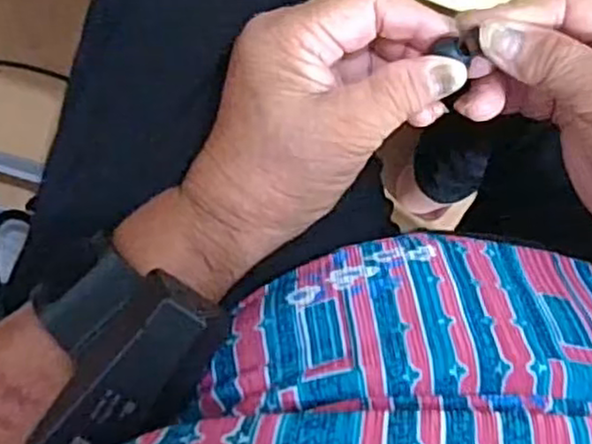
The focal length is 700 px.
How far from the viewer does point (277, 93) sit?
0.877 ft

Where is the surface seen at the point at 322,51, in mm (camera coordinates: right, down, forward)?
(11, -68, 275)

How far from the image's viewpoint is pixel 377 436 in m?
0.21

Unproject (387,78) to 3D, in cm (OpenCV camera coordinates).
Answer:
(3.7, -5.8, 27.4)

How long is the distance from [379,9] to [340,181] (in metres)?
0.07

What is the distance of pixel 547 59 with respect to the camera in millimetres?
258

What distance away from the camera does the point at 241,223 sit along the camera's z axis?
0.900 ft

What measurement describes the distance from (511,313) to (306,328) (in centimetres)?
7.7

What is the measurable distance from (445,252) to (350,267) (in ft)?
0.13

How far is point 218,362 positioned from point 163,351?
0.05 meters

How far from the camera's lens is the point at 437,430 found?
211 millimetres

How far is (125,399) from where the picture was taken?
232 millimetres

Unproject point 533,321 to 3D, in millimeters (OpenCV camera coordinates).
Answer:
(89, 37, 258)

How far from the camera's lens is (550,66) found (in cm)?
25.7

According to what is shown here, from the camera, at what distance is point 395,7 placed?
0.28 metres

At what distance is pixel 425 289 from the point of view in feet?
0.88

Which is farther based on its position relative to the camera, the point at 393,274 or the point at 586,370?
the point at 393,274

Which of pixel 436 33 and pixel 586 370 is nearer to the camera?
pixel 586 370

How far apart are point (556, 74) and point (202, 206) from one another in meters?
0.14

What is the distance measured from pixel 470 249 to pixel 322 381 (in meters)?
0.10
